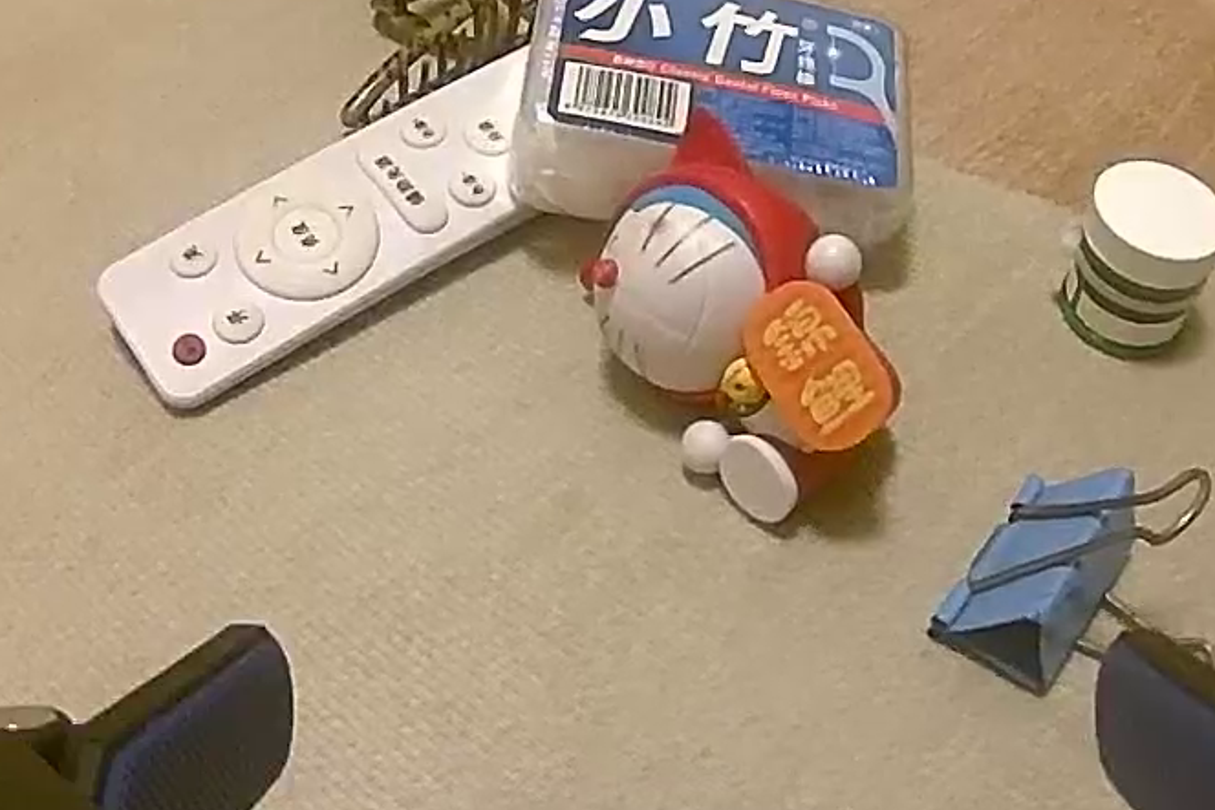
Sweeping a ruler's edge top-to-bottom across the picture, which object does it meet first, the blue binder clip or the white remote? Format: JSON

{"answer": "the white remote"}

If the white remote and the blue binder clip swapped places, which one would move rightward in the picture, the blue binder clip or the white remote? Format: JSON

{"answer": "the white remote"}

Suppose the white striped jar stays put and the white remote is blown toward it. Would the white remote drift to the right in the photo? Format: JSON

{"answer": "yes"}

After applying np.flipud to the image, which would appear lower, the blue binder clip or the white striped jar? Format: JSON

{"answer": "the white striped jar"}

